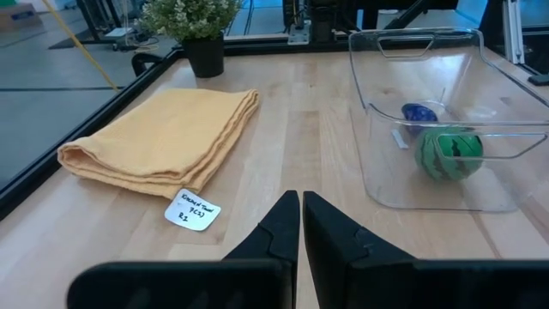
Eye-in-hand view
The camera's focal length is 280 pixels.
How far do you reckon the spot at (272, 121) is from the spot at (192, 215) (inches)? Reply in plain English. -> The actual distance between the spot at (272, 121) and the spot at (192, 215) is close to 7.7 in.
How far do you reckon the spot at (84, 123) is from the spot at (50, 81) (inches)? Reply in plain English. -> The actual distance between the spot at (84, 123) and the spot at (50, 81) is close to 127.7 in.
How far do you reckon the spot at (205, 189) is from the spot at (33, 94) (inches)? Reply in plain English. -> The actual distance between the spot at (205, 189) and the spot at (33, 94) is close to 127.9 in.
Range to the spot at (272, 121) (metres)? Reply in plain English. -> The spot at (272, 121) appears at a camera distance of 0.424 m.
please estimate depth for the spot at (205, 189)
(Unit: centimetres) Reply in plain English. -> The spot at (205, 189) appears at a camera distance of 31.9 cm.
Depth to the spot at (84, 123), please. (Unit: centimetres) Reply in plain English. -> From where the picture was taken, the spot at (84, 123) is about 42.5 cm away.
